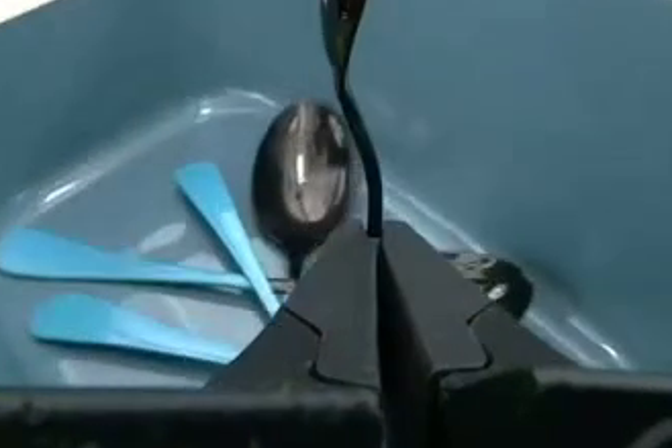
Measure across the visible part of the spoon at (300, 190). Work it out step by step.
Real size ~ 4.0 cm
Endpoints: (252, 190), (350, 190)
Size in pixels = 350 - 252 = 98 px
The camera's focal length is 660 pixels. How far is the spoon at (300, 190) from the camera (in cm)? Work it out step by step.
Distance = focal length * real size / size in pixels = 660 * 4.0 / 98 = 26.9 cm
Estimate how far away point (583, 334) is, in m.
0.220
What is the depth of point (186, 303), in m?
0.248
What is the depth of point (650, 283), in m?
0.198
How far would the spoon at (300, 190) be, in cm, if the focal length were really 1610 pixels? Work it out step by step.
Distance = focal length * real size / size in pixels = 1610 * 4.0 / 98 = 65.7 cm
